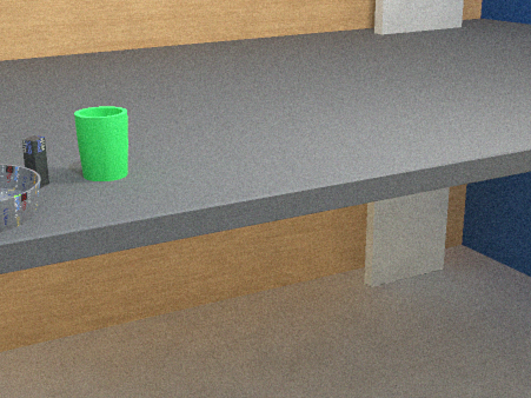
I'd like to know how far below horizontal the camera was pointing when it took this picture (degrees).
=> 19 deg
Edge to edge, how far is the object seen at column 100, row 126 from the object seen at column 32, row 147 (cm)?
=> 3.5 cm
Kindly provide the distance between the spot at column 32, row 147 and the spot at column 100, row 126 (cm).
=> 7.3 cm
